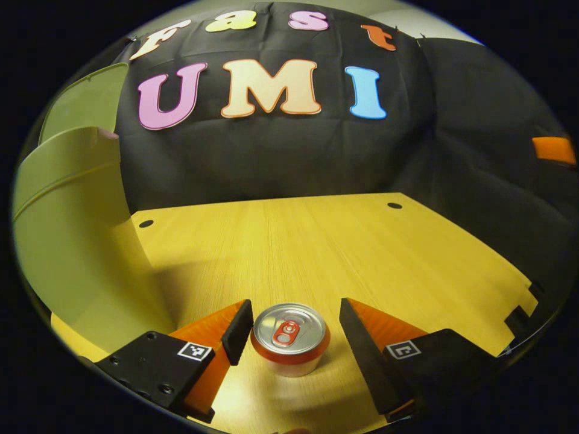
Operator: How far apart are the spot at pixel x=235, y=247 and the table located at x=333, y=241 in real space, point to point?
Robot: Approximately 21 cm
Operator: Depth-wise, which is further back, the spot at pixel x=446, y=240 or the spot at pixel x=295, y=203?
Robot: The spot at pixel x=295, y=203
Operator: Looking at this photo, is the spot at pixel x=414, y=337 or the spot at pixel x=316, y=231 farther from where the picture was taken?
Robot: The spot at pixel x=316, y=231
